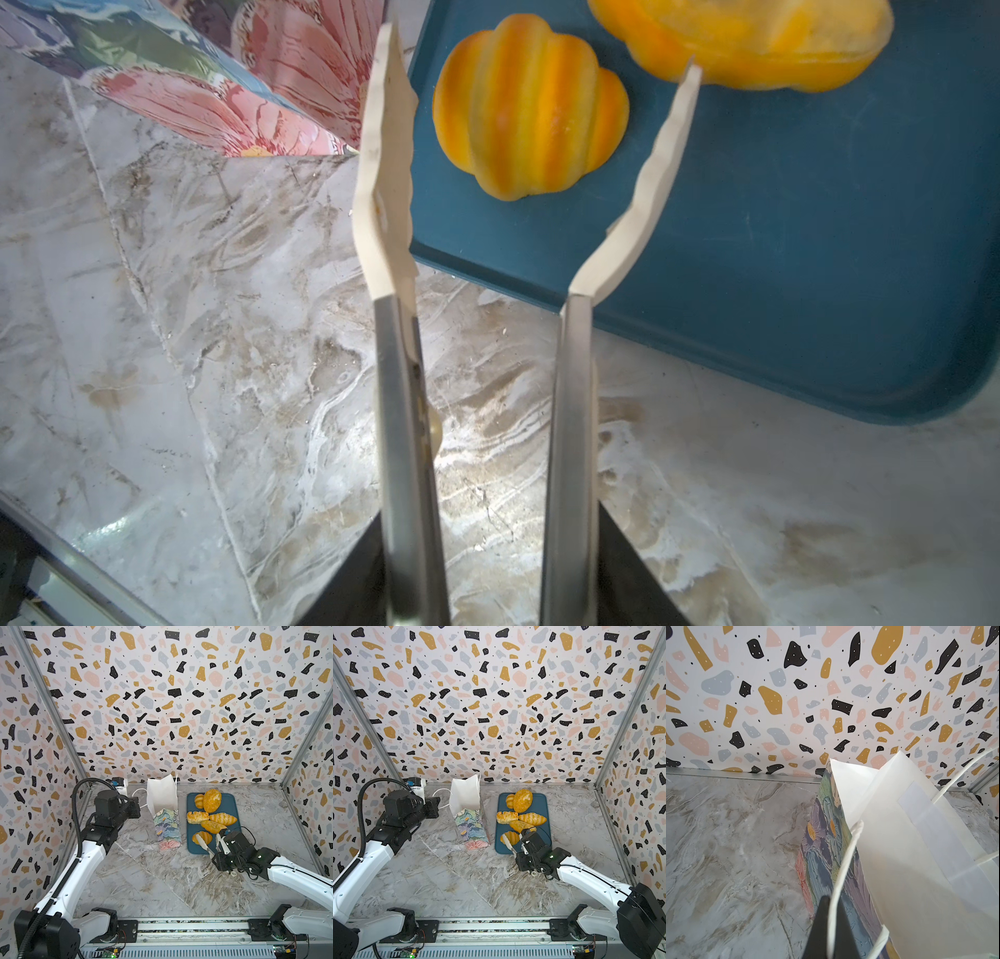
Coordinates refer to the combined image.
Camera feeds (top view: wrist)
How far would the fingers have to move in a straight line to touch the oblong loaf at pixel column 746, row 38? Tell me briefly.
Something like 176 mm.

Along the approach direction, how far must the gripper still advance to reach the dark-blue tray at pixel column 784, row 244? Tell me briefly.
84 mm more.

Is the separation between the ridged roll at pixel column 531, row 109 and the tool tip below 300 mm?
yes

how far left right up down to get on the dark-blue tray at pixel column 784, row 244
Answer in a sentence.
Jog 128 mm to the right and 43 mm up.

